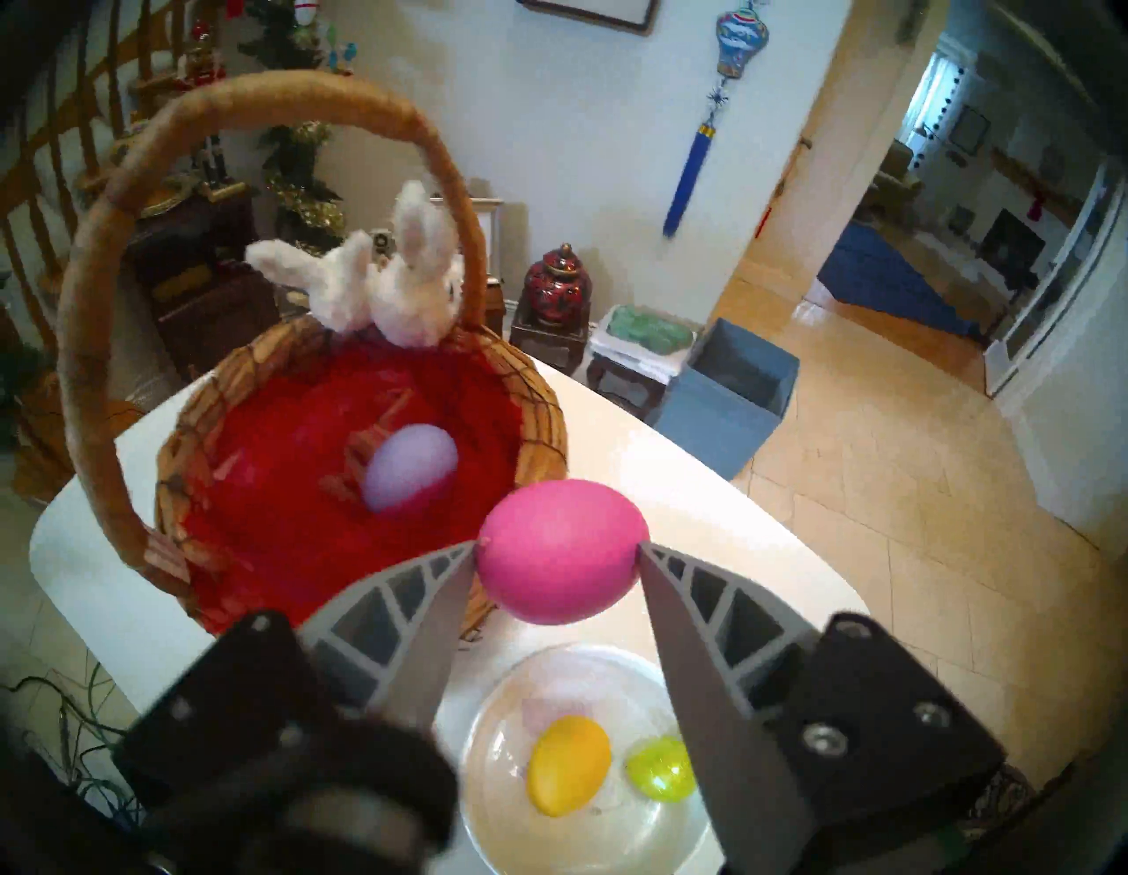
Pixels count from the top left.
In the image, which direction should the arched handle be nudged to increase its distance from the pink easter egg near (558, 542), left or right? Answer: left
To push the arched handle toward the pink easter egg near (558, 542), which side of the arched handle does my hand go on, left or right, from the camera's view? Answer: left
